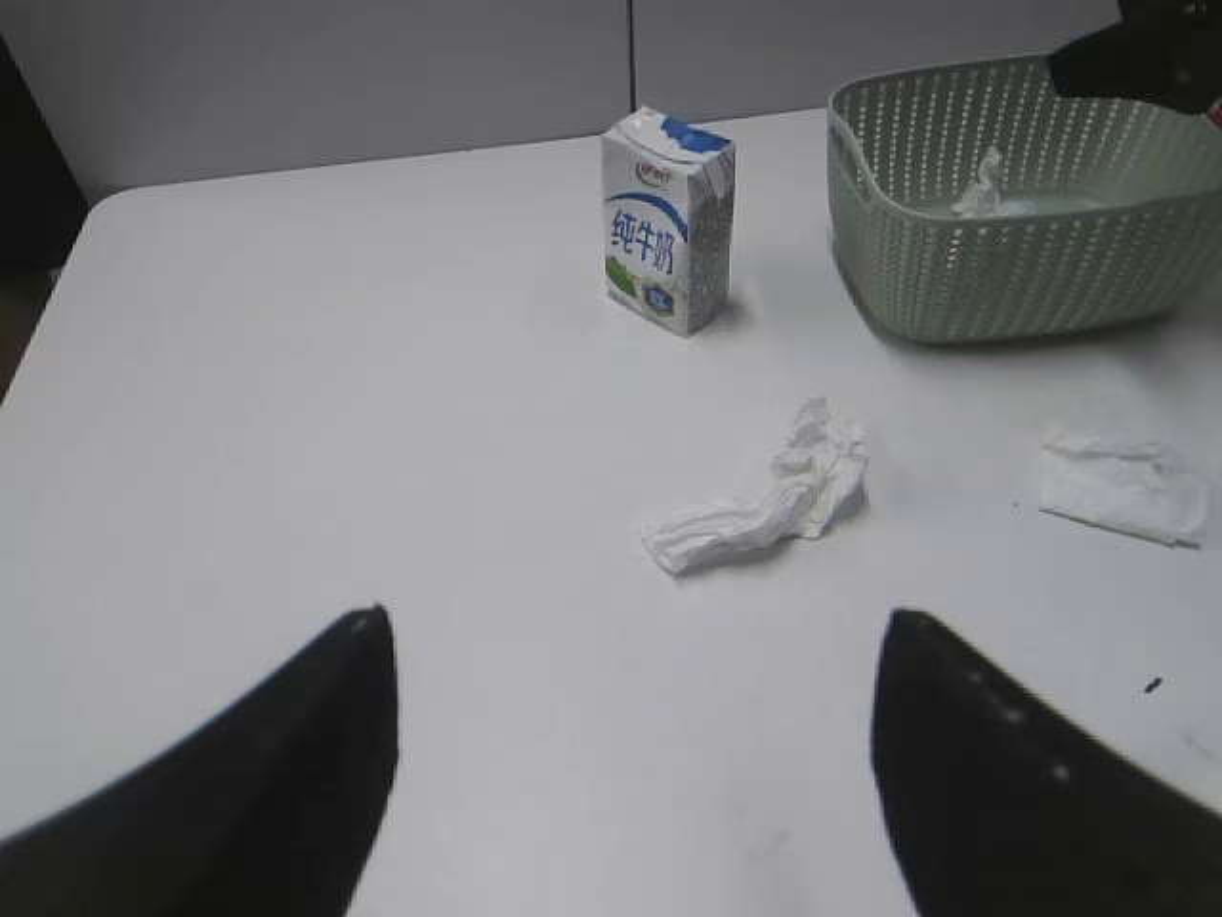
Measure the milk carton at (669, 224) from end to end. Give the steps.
True size: about 11.6 cm
Edges: (669, 117), (669, 329)
Apparent size = 329 - 117 = 212 px
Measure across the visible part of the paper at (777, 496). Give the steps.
True size: about 10.3 cm
Edges: (689, 568), (860, 431)
Apparent size = sqrt((860 - 689)^2 + (568 - 431)^2) = 219 px
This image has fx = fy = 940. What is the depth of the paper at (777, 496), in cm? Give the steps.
Distance = focal length * true size / apparent size = 940 * 10.3 / 219 = 44.2 cm
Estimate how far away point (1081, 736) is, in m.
0.088
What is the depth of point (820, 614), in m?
0.399
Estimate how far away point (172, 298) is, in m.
0.571
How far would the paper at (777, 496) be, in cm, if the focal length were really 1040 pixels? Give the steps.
Distance = focal length * true size / apparent size = 1040 * 10.3 / 219 = 48.9 cm
